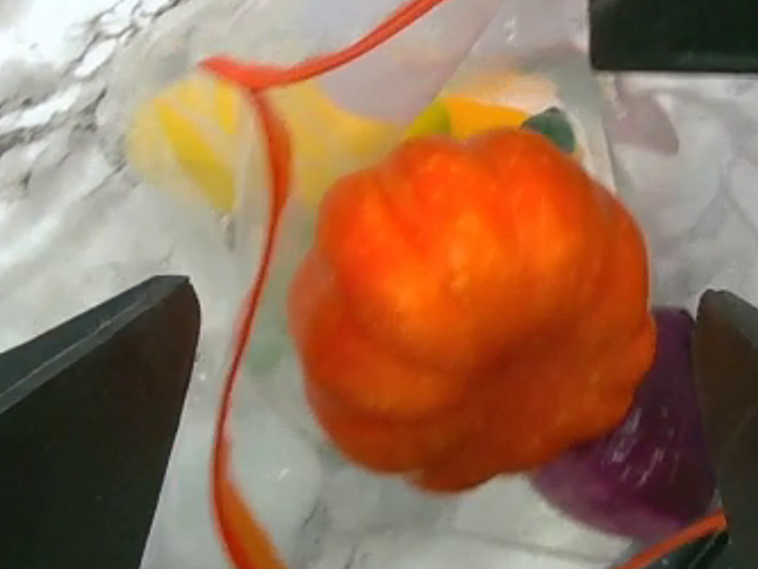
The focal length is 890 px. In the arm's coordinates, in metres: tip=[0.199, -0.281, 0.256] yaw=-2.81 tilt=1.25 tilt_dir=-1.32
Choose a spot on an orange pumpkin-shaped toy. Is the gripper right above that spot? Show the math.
Orange pumpkin-shaped toy: pixel (472, 324)
Spot straight below the gripper: (422, 331)
Offset right in the picture ≈ 0.010 m
Offset up in the picture ≈ 0.001 m
Picture right, in the arm's axes = (cos(yaw), sin(yaw)) = (cos(-2.81), sin(-2.81)) = (-0.946, -0.326)
Picture up, in the arm's axes = (-sin(yaw), cos(yaw)) = (0.326, -0.946)
Move = offset right × picture right + offset up × picture up = 0.010 × (-0.946, -0.326) + 0.001 × (0.326, -0.946) = (-0.009, -0.004) m
Target = tip + move = (0.199, -0.281) + (-0.009, -0.004) = (0.190, -0.285) m
Distance to move = √((-0.009)² + (-0.004)²) = 0.010 m
Lined up (within 0.02 m)? 0.010 < 0.02, so yes
